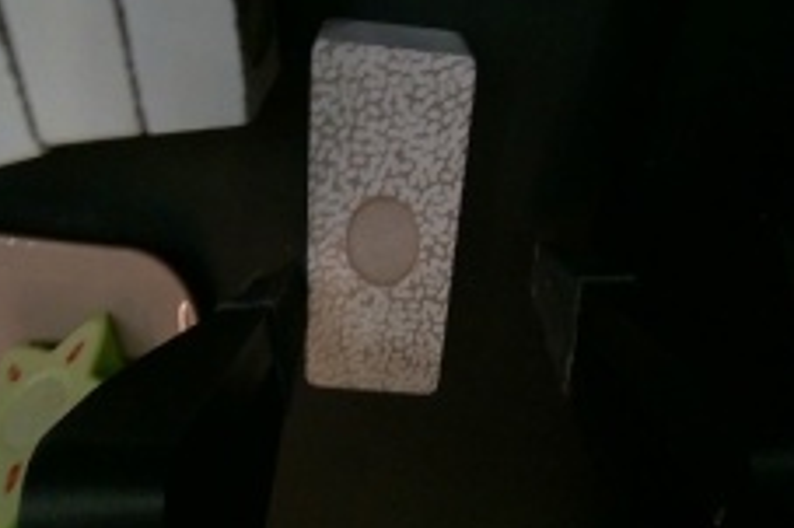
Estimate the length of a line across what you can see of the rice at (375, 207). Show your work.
Physical size ≈ 3.5 cm
Endpoints: (313, 206), (456, 209)
Apparent size = √((456 − 313)² + (209 − 206)²) = 143 px
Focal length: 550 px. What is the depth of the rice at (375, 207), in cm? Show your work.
Distance = focal length × physical size ÷ apparent size = 550 × 3.5 ÷ 143 = 13.5 cm
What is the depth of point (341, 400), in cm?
18.1
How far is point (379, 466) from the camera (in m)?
0.19
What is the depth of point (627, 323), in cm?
10.0
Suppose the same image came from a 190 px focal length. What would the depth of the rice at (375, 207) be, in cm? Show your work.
Distance = focal length × physical size ÷ apparent size = 190 × 3.5 ÷ 143 = 4.7 cm
